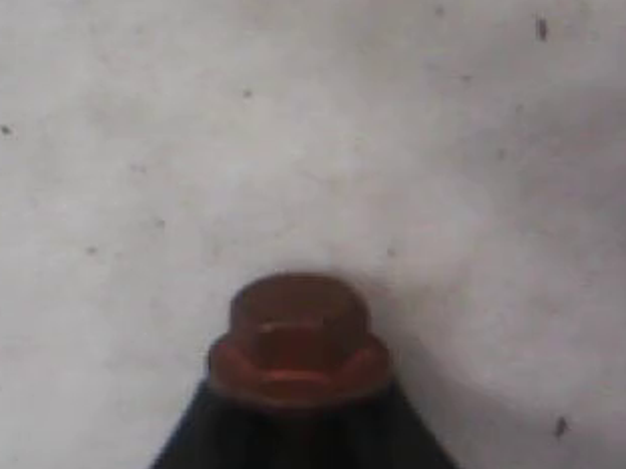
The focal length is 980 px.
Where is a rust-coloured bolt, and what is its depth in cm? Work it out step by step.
Pixel: (297, 349)
Endpoints: (217, 341), (380, 341)
Size in the image = 380 − 217 = 163 px
True size ≈ 1.7 cm
Depth = focal length × true size ÷ size in the image = 980 × 1.7 ÷ 163 = 10.2 cm
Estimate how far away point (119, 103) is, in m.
0.105
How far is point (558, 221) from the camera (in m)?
0.103
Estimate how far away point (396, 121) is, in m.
0.102
